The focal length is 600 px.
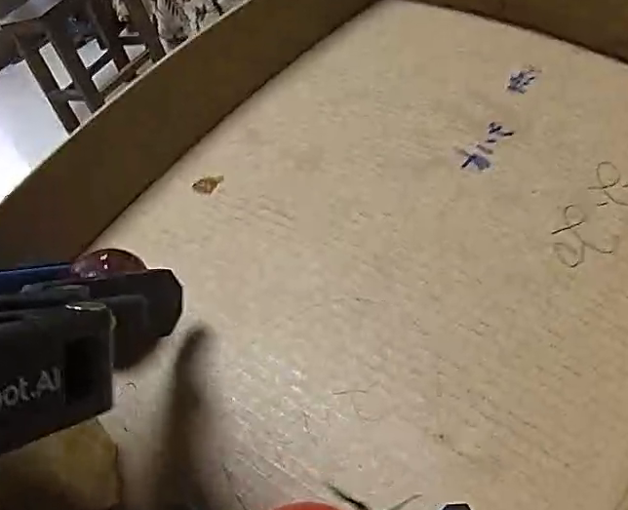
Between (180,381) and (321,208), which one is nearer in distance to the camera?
(180,381)

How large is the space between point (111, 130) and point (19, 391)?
0.151 metres

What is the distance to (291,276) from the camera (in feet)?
0.604

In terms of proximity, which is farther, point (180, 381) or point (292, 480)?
point (180, 381)

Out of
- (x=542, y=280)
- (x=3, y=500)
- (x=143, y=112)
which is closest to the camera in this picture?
(x=3, y=500)

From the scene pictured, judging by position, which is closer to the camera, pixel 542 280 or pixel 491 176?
pixel 542 280

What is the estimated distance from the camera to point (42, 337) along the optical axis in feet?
0.276

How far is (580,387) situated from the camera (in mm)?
142

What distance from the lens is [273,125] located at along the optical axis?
23.7 cm

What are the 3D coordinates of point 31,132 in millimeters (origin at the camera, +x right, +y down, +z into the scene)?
(-1031, -490, 2028)

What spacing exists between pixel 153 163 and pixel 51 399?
6.13 inches

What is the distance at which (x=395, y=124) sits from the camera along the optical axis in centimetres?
22.2

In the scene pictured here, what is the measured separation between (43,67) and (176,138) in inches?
70.74

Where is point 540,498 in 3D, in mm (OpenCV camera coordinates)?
(54, 56, 126)

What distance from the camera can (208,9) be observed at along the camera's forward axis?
1699 mm

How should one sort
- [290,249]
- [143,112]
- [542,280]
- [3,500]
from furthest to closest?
[143,112]
[290,249]
[542,280]
[3,500]

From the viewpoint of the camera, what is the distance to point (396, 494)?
0.134 m

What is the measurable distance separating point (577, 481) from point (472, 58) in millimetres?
181

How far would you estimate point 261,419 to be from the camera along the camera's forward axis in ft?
0.506

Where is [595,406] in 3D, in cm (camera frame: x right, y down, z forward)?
(7.2, 3.6, 13.8)

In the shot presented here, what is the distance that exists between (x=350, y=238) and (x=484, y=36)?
0.133m

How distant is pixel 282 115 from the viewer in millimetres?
240

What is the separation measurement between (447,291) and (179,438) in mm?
86
